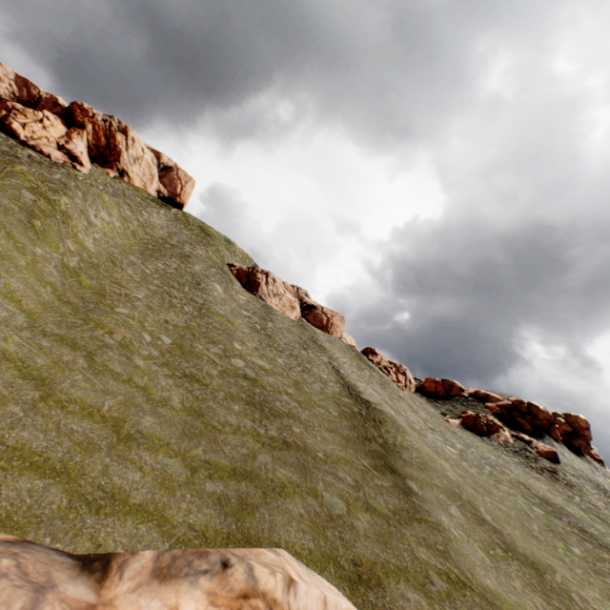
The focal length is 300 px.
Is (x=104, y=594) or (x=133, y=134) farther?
(x=133, y=134)

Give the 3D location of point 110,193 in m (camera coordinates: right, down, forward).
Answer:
(-30.69, -17.64, 48.03)

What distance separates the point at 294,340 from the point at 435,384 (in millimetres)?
38515

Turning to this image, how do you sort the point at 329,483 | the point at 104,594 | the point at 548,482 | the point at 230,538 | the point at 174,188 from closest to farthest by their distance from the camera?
the point at 104,594, the point at 230,538, the point at 329,483, the point at 548,482, the point at 174,188

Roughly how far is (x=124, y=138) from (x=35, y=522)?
229ft

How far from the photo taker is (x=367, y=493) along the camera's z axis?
15508 mm

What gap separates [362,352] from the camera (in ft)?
199

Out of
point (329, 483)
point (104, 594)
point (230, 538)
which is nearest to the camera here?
point (104, 594)

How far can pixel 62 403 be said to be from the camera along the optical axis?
11.4m

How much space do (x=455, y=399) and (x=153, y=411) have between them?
57588 mm

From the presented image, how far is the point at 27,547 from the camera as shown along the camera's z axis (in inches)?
203

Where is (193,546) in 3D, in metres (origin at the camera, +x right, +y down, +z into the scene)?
(-3.34, 7.27, 9.18)

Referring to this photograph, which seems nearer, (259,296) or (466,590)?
(466,590)

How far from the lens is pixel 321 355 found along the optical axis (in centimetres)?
3759

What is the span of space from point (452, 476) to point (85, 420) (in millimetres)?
22673

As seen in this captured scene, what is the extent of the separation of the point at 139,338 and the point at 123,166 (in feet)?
182

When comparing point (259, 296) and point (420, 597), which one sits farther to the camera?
point (259, 296)

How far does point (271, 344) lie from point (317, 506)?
21.0 m

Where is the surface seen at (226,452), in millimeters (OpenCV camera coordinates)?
(-3630, 6797, 14078)

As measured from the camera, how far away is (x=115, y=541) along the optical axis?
8070mm

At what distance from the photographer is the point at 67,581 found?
4.90 m

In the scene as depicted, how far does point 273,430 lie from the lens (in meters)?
17.5

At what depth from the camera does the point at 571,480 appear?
124 ft
